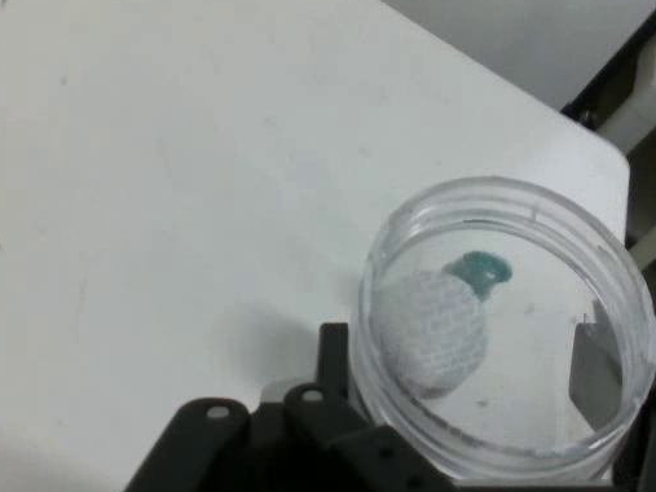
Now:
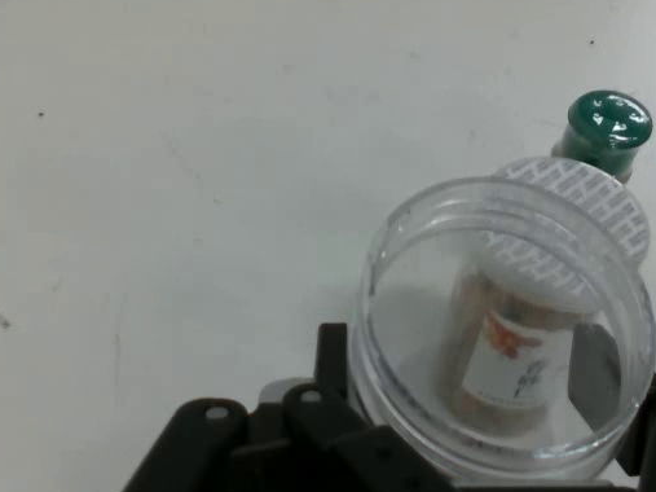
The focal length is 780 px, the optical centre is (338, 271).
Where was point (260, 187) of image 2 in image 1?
[222, 212]
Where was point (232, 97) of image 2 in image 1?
[220, 132]
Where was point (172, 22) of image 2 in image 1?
[190, 52]
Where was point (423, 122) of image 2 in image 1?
[355, 209]
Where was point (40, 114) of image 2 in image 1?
[64, 85]
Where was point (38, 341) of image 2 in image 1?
[20, 269]
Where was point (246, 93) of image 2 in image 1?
[231, 134]
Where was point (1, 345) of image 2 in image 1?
out of view
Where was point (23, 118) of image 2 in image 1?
[50, 83]
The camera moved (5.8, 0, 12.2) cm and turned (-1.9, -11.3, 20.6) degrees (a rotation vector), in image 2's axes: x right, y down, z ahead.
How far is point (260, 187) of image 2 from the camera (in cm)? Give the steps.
Match in image 1: (222, 212)
Lens distortion: small
With the camera's turn undone = (222, 212) rotated by (1.9, 11.3, -20.6) degrees = (356, 204)
Disparity in x = 356 - 260 = 96 px
Pixels from centre = 356 - 338 = 18 px
Depth = (focal length × move right - pixels from centre × move ahead) / disparity = (780 × 5.8 - 18 × 12.2) / 96 = (4524 - 219.6) / 96 = 4304.4 / 96 = 44.8 cm
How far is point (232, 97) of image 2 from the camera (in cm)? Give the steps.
Match in image 1: (220, 132)
Lens distortion: small
With the camera's turn undone = (220, 132) rotated by (1.9, 11.3, -20.6) degrees = (326, 131)
Disparity in x = 326 - 232 = 94 px
Pixels from centre = 326 - 338 = -12 px
Depth = (focal length × move right - pixels from centre × move ahead) / disparity = (780 × 5.8 - (-12) × 12.2) / 94 = (4524 - (-146.4)) / 94 = 4670.4 / 94 = 49.7 cm
